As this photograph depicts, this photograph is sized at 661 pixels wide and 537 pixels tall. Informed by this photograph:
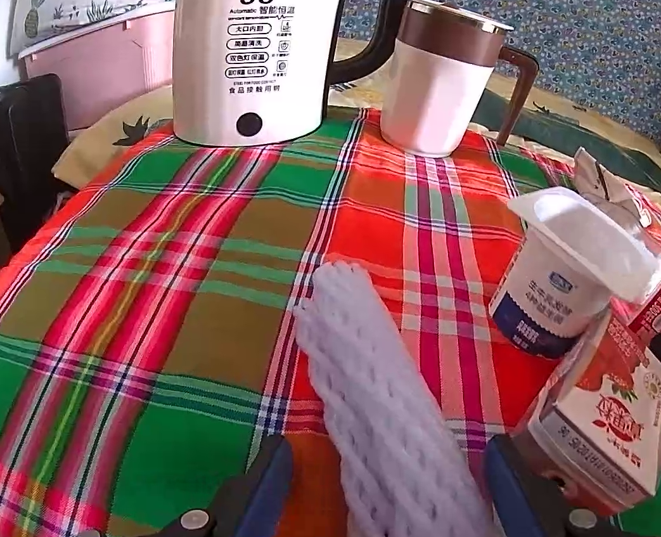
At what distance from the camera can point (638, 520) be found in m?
0.094

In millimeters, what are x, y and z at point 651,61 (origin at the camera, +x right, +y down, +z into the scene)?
(1128, -876, 943)

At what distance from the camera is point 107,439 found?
11.4cm

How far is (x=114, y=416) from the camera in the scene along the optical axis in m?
0.121

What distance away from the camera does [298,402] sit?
0.442 feet

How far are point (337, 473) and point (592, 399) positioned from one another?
8.9cm

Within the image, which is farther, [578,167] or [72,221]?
[578,167]

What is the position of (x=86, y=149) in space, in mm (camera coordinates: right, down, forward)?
(-432, -226, 568)

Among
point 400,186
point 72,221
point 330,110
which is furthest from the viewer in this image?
point 330,110

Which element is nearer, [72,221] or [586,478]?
[586,478]

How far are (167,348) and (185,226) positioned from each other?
85 mm

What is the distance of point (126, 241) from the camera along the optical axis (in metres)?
0.196

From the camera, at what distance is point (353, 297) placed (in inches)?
5.46

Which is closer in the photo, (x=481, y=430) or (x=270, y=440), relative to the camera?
(x=270, y=440)

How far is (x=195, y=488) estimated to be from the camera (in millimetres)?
106

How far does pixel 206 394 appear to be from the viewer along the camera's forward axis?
0.133m

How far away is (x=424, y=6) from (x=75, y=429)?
1.092 ft

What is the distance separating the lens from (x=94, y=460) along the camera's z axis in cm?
10.7

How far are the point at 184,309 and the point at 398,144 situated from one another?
24.1cm

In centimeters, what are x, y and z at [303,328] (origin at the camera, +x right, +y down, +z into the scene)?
(-1.0, 2.1, 13.7)

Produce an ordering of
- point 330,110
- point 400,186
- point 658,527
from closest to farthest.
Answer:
point 658,527
point 400,186
point 330,110

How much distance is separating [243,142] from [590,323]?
0.278m

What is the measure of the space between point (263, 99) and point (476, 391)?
260 millimetres
